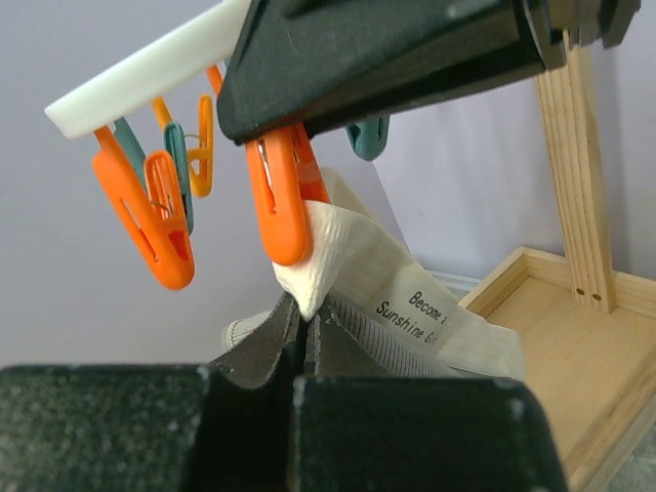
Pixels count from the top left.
> I want to know how far the spot at (351, 72) is from the camera.
A: 4.1 cm
B: 8.4 cm
C: 16.9 cm
B
> please estimate depth for the spot at (524, 84)
A: 100.6 cm
B: 45.8 cm
B
> I want to know how far the spot at (647, 139) is from the camera.
A: 41.3 cm
B: 83.2 cm
A
> How far is the spot at (253, 206) from me, looking through this camera?
A: 58.0 cm
B: 41.4 cm
A
> Range to the spot at (202, 466)?
A: 3.5 cm
B: 10.7 cm
C: 18.7 cm
D: 6.1 cm
A
